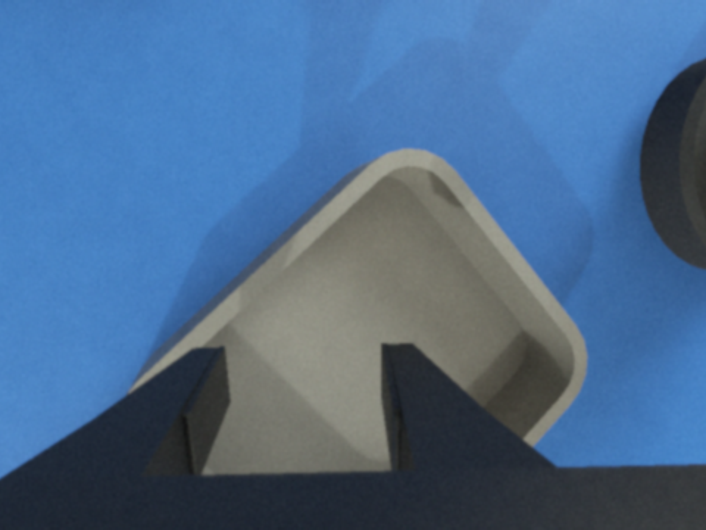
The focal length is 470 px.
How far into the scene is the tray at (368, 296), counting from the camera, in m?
The camera is 0.160 metres from the tray at (368, 296).

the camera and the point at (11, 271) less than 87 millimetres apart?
No

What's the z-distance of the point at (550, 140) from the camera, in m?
Maybe 0.179 metres.

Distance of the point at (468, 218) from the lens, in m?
About 0.144 metres.

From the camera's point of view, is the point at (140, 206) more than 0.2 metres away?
No

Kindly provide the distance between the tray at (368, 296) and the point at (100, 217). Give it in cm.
About 8.7 centimetres, straight-line.

